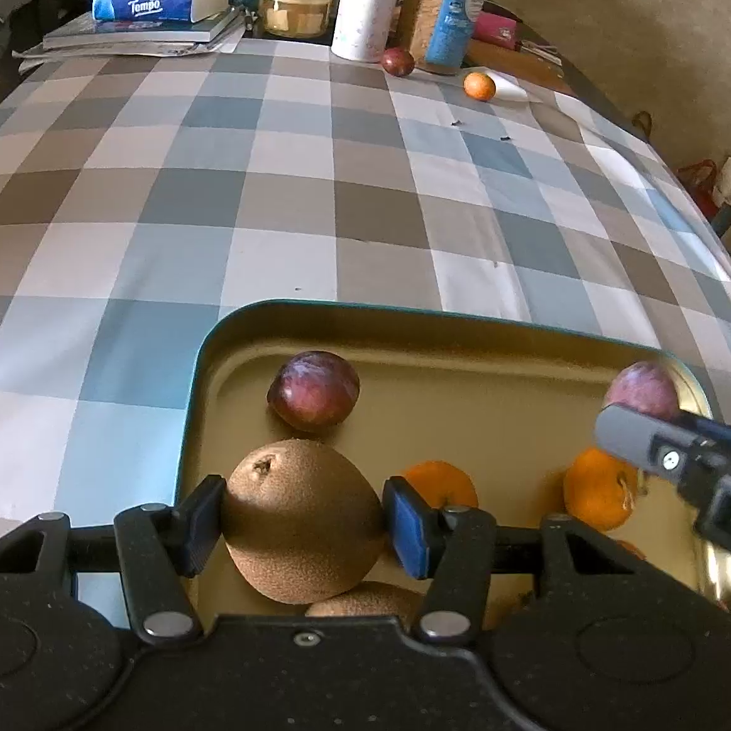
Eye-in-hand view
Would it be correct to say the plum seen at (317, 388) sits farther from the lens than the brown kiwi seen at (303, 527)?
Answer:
yes
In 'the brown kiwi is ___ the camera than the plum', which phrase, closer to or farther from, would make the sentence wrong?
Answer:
farther from
